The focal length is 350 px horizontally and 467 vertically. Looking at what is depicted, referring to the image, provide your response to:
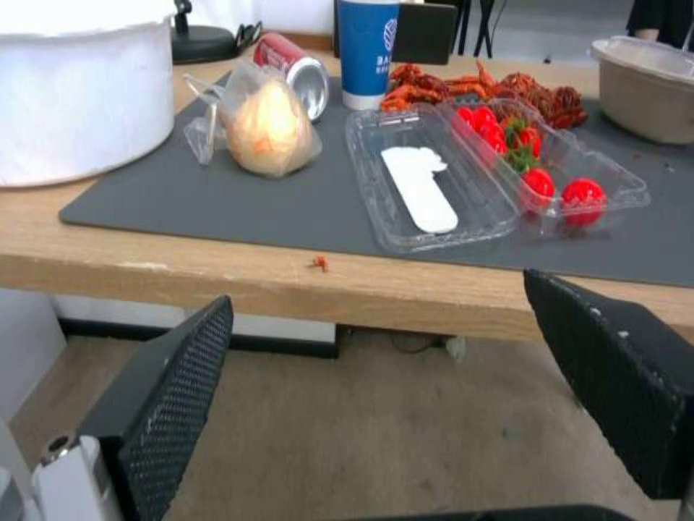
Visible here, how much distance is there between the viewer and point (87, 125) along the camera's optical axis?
0.914 feet

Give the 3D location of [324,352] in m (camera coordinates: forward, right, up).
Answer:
(1.164, -0.067, -0.209)

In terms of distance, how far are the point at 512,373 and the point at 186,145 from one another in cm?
116.3

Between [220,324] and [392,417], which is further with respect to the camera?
[392,417]

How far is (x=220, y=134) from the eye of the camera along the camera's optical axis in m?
0.337

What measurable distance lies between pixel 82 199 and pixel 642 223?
0.457 meters

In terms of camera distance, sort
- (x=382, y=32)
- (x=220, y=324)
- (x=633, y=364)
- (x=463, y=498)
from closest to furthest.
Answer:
(x=633, y=364)
(x=220, y=324)
(x=382, y=32)
(x=463, y=498)

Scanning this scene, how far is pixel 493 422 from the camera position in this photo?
1059 mm

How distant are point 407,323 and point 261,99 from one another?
192 mm

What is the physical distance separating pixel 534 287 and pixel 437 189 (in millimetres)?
198

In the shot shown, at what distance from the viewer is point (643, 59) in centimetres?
47.1

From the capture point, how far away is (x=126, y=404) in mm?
75

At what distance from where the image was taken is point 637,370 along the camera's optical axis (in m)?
0.073

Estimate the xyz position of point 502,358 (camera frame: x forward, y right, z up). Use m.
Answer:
(1.235, 0.547, -0.239)

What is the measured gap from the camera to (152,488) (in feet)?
0.245

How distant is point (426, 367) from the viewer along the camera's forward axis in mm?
1179

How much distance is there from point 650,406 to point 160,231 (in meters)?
0.267

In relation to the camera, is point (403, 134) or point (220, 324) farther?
point (403, 134)

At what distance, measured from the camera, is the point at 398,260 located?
0.241 meters

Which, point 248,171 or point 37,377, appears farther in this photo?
point 37,377

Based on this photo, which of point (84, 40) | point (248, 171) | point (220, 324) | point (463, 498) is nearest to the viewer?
point (220, 324)

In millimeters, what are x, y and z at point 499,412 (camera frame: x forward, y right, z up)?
(1084, 474, -335)

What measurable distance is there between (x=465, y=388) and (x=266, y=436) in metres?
0.624
